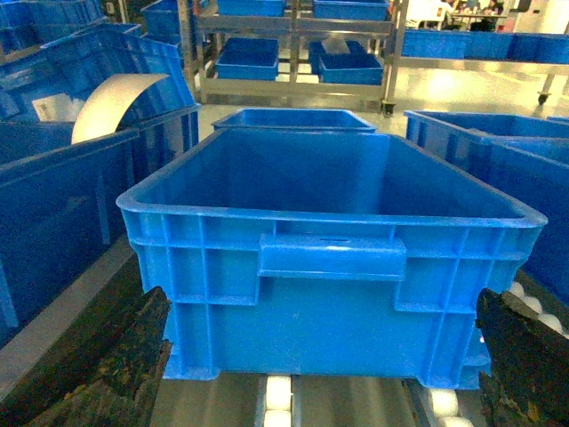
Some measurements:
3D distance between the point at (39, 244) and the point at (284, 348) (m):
0.288
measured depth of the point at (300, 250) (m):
0.244
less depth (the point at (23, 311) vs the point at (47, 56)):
point at (23, 311)
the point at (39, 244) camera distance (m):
0.382
